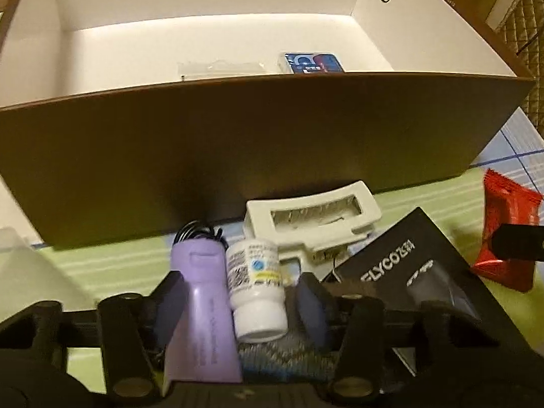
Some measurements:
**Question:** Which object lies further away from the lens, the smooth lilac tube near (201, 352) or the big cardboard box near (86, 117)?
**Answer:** The smooth lilac tube, I'd say.

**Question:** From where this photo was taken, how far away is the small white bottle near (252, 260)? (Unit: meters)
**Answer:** Close to 0.178 m.

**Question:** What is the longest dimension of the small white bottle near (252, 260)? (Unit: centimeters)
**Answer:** Estimated 5.1 cm.

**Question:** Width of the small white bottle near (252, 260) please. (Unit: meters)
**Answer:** Close to 0.025 m.

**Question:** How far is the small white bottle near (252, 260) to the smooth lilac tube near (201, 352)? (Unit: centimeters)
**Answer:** approx 5.0 cm

